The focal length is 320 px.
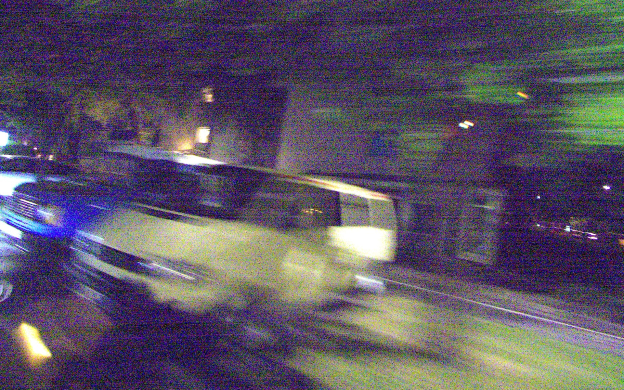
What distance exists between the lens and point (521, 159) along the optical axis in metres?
3.07

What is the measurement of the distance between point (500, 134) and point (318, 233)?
2209 millimetres

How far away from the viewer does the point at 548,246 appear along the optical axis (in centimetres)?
2021

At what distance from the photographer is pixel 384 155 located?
1513cm

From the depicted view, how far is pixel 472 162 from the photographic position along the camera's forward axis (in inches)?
120

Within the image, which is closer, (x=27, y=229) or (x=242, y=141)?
(x=27, y=229)

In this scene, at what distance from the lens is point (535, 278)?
484 inches

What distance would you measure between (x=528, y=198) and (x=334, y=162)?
255 ft

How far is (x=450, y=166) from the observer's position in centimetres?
312

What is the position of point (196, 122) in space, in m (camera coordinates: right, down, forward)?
(-8.04, -5.38, 22.06)

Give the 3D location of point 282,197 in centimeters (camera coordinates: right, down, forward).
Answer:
(-38, -8, 398)

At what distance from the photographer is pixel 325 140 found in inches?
653

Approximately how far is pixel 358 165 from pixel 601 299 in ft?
32.4

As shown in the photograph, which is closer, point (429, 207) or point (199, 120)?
point (429, 207)

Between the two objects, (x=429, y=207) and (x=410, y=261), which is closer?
(x=410, y=261)

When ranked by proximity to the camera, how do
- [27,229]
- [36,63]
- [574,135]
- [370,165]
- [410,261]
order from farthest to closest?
[370,165]
[410,261]
[36,63]
[27,229]
[574,135]

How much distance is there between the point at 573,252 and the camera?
19.2 meters

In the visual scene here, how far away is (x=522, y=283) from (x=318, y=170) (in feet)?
32.6

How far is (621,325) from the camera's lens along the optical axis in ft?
21.1

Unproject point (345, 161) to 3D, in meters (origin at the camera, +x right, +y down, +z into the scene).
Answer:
(1.57, -2.03, 15.87)

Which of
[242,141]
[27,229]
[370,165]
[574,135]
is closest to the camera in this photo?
[574,135]

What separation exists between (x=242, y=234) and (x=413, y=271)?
8.02 metres

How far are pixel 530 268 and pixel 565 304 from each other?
8.11 meters
